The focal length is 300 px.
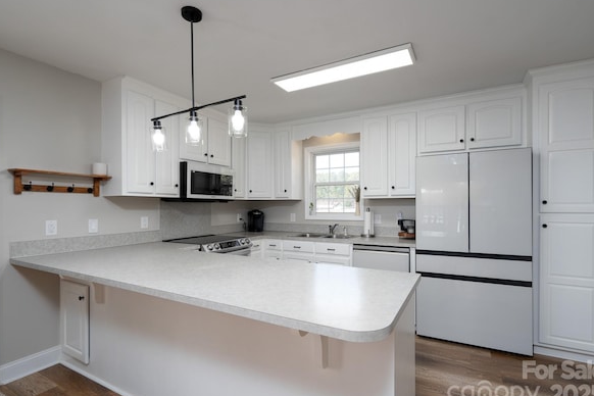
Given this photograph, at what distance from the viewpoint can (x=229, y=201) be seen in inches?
165

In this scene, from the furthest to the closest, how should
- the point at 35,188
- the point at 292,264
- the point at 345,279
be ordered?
the point at 35,188 → the point at 292,264 → the point at 345,279

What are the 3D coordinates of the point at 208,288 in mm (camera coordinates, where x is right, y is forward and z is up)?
(-400, 1361, -412)

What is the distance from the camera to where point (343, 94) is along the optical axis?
305 cm

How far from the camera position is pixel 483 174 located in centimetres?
261

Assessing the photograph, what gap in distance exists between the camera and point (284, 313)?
1043 mm

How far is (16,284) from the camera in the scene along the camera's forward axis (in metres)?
2.24

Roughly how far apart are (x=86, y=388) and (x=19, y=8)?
2.44 metres

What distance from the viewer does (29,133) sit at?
230 centimetres

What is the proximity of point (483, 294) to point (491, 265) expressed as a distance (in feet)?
0.86

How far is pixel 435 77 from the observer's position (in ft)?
8.62

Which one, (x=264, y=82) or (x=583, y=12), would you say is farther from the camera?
(x=264, y=82)

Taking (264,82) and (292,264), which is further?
(264,82)

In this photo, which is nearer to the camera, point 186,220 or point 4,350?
point 4,350

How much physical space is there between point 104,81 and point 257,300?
2651mm

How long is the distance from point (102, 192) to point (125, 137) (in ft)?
1.81

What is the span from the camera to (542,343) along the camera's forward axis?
249 cm

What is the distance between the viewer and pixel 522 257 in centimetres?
248

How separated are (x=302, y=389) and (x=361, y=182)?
252cm

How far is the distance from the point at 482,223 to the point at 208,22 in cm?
264

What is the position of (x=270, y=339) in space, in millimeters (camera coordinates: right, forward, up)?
(-126, 1452, -691)

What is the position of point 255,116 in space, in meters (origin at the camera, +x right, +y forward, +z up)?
(-0.52, 3.83, 1.03)

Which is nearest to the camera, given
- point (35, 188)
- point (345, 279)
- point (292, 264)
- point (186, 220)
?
point (345, 279)
